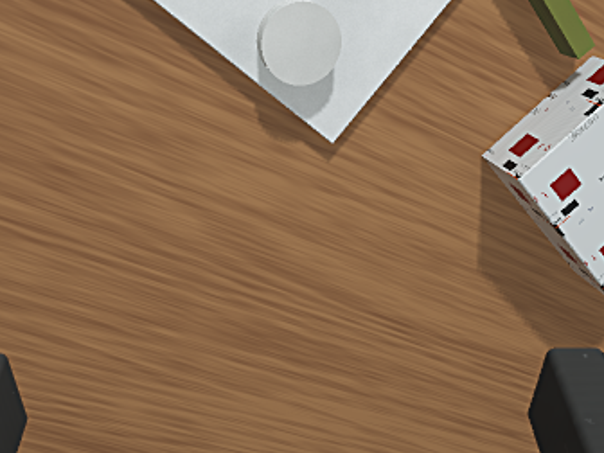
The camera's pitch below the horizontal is 64°.
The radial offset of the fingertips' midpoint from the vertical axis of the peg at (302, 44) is 3 inches.
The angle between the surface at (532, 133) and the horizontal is 90°.
